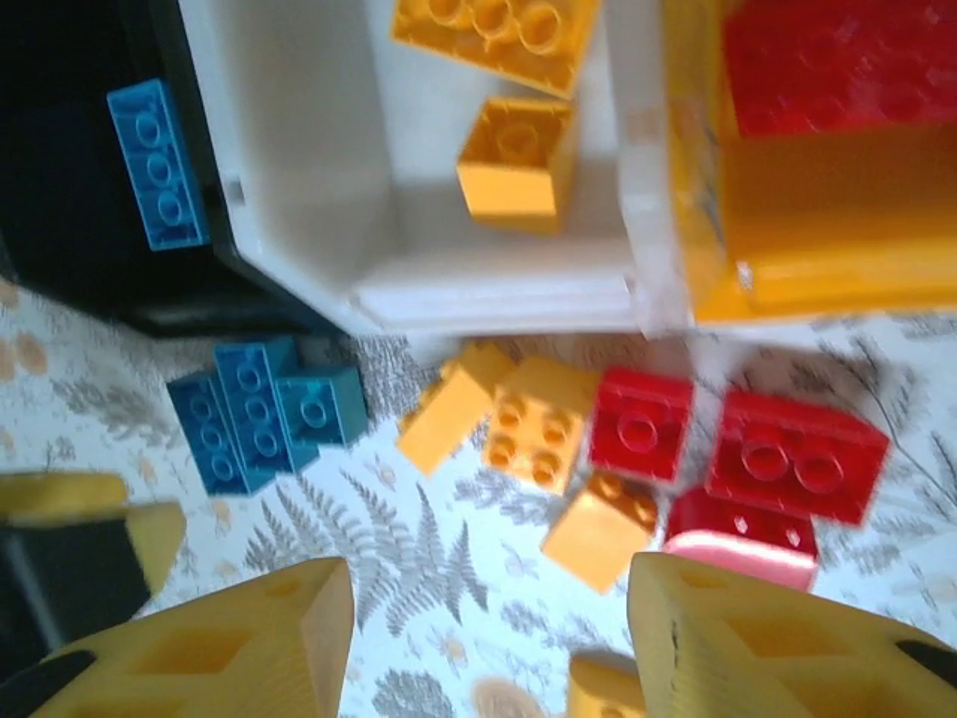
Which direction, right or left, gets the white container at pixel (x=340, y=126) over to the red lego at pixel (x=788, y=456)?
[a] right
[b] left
[a]

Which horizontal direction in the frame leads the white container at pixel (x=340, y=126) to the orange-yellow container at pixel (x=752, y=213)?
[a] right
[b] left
[a]

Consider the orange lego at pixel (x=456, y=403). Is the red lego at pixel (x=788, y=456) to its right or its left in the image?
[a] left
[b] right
[b]

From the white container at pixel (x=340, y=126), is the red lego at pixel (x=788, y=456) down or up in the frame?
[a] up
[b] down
[b]

